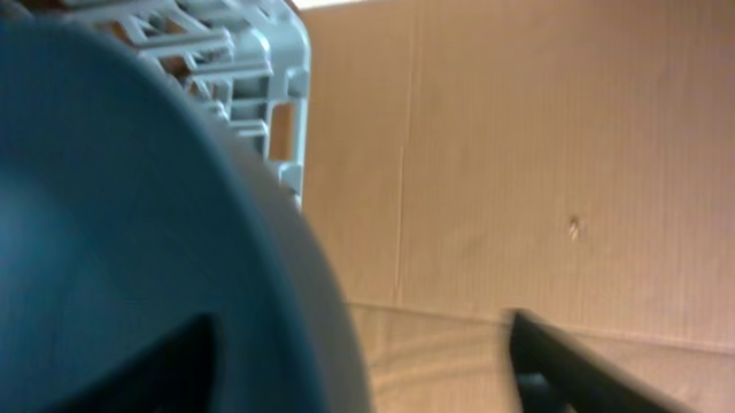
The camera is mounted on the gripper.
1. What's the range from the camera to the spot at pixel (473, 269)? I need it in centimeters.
45.5cm
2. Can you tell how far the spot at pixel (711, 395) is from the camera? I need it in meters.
0.387m
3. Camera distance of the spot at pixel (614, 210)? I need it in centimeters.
41.8cm
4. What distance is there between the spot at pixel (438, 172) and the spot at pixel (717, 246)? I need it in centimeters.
30.5cm
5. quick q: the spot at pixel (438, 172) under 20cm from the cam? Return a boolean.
false
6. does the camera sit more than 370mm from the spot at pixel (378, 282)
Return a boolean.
true
